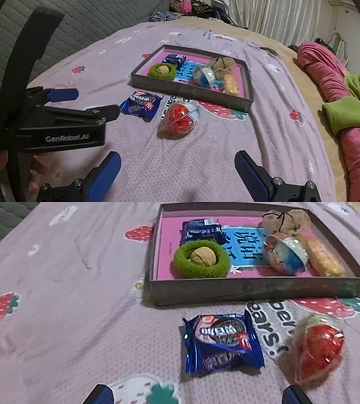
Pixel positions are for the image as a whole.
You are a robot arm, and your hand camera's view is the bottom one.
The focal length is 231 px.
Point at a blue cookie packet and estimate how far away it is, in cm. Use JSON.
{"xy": [221, 343], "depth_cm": 20.2}
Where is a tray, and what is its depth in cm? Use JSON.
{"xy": [251, 291], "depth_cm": 27.1}
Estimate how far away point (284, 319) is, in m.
0.258
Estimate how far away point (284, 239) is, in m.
0.277
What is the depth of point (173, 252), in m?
0.333
